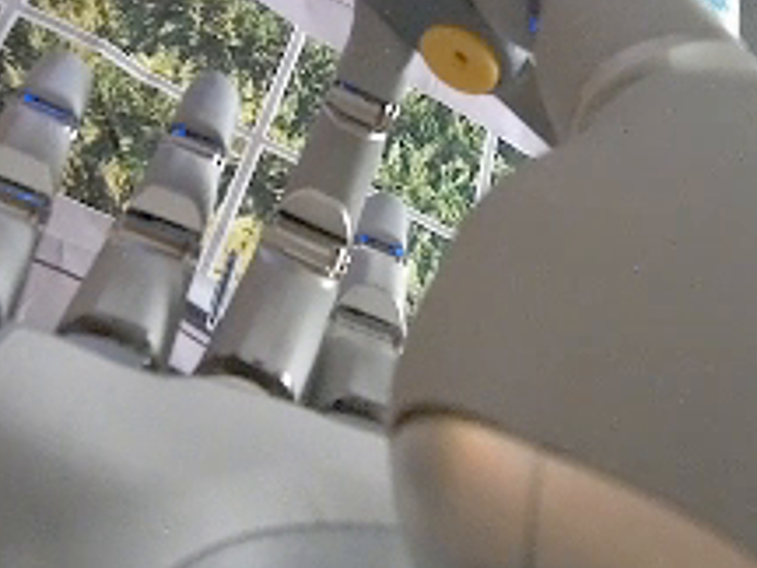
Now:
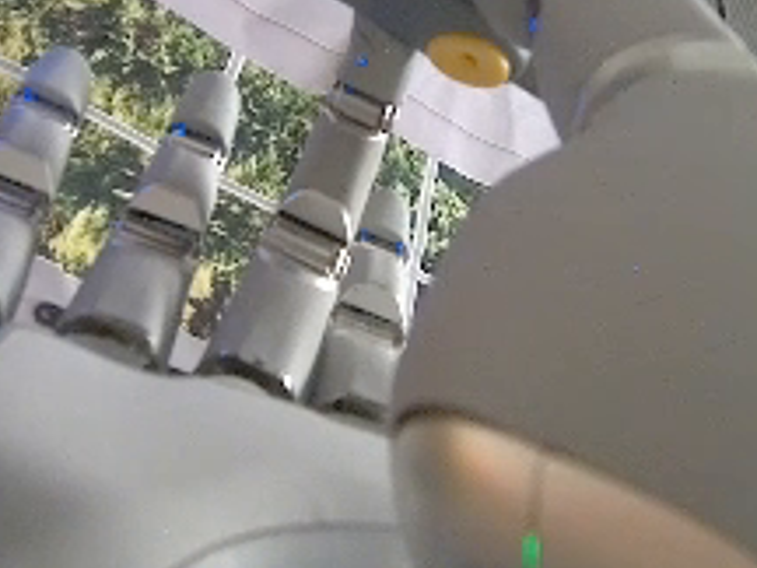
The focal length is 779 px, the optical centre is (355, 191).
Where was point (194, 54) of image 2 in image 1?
[258, 29]
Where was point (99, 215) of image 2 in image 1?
hidden
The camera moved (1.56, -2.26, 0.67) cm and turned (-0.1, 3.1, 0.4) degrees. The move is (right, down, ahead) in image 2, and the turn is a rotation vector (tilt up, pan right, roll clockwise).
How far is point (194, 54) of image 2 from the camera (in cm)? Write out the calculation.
Same point in image 1: (258, 29)
Lens distortion: small, but non-square pixels can throw off triangulation
Depth: about 64.3 cm
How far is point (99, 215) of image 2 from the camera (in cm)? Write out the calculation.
Same point in image 1: hidden, so can't triangulate
Depth: about 55.1 cm
